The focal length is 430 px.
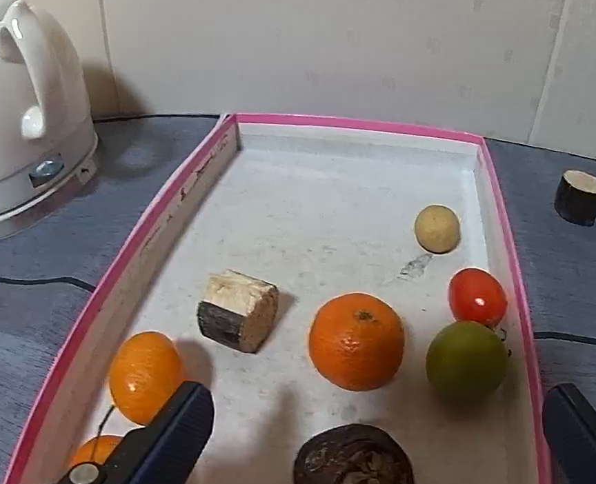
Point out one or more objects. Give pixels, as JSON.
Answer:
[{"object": "shallow pink-rimmed white tray", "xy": [509, 225]}]

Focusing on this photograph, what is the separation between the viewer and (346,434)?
0.132 m

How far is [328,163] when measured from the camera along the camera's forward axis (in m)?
0.301

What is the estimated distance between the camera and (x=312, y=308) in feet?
0.667

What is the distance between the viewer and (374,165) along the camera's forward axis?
297mm

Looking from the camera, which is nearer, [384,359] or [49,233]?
[384,359]

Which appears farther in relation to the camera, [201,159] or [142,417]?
[201,159]

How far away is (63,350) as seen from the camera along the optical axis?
6.12 inches

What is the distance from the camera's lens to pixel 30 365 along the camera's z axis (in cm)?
17.8

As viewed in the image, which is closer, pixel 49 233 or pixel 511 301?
pixel 511 301

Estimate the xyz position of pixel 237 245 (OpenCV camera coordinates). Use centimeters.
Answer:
(-3.5, 0.2, 24.1)

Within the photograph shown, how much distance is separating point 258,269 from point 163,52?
0.243 metres

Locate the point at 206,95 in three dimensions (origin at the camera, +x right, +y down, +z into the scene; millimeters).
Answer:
(-87, -132, 364)

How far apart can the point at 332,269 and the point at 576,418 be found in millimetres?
156

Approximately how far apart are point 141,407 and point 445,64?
0.309m

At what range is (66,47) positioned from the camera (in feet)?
0.875

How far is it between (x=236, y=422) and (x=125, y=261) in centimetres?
9.7

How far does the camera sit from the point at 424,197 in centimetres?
26.8
